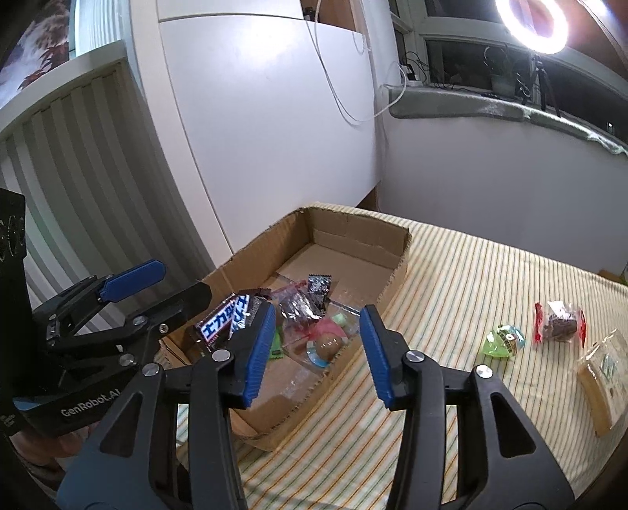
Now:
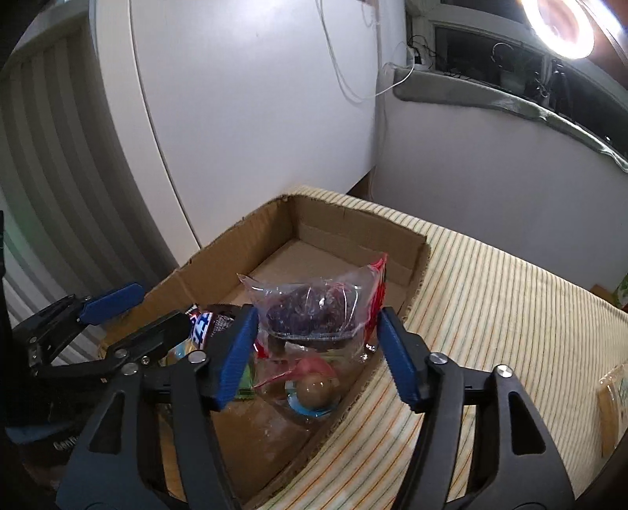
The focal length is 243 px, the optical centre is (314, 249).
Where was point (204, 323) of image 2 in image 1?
[243, 303]
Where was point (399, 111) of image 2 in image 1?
[396, 129]
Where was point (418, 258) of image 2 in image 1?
[405, 247]
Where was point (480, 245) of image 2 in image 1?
[465, 237]
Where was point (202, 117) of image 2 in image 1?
[231, 149]
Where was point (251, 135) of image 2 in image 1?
[270, 162]
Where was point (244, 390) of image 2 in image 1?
[275, 351]
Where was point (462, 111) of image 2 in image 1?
[453, 121]
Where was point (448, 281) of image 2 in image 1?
[436, 266]
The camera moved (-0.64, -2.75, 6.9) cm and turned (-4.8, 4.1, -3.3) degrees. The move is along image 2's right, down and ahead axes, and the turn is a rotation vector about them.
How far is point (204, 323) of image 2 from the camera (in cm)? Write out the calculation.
Same point in image 1: (243, 303)
Lens distortion: too large to triangulate
Depth by eye ≈ 16.7 cm
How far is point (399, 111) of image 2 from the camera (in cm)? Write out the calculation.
Same point in image 1: (396, 129)
Lens distortion: too large to triangulate
Depth by eye ≈ 56.6 cm
